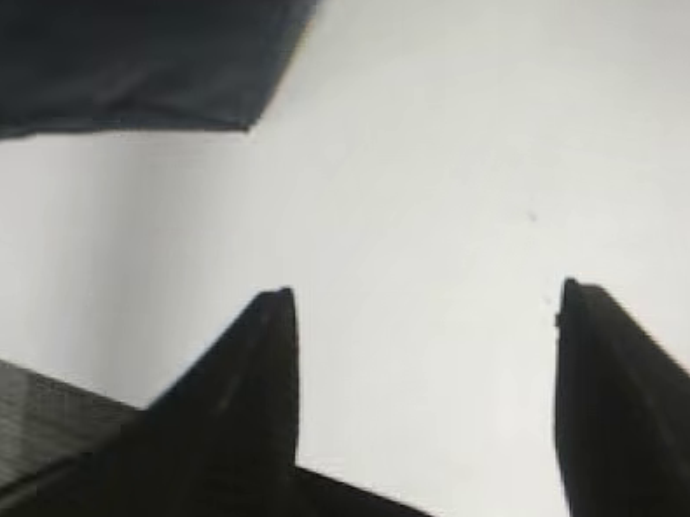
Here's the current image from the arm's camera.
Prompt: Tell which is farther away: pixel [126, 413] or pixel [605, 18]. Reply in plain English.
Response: pixel [126, 413]

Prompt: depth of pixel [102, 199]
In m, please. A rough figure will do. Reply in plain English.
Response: It's 0.43 meters away.

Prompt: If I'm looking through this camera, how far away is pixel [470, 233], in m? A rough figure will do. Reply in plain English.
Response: Roughly 0.36 meters.

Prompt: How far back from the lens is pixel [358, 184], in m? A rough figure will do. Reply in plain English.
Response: Maybe 0.37 meters.

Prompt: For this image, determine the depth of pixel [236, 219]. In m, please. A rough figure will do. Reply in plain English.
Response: Roughly 0.40 meters from the viewpoint.

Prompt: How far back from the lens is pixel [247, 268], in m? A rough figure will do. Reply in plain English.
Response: Estimated at 0.41 meters.

